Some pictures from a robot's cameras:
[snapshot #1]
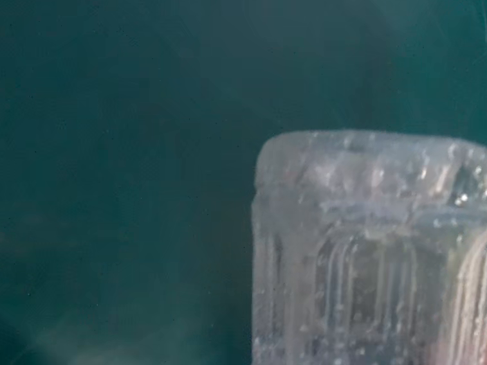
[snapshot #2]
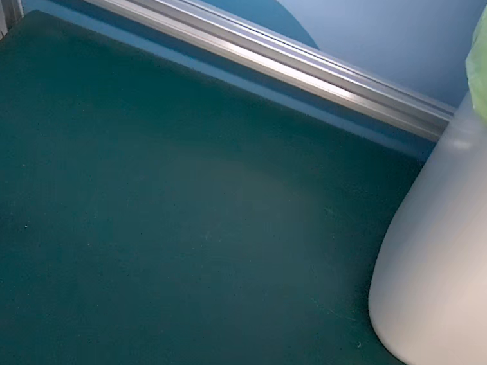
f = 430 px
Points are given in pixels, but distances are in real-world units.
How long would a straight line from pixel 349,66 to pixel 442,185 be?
210 mm.

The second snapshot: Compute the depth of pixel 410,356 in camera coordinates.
328 mm.

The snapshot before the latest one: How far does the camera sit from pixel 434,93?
159 mm.

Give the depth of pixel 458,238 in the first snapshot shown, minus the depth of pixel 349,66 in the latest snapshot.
-379 mm.

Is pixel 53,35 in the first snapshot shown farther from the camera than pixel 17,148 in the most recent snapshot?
No.

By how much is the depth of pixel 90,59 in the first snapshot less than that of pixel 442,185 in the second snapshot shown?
174 mm.

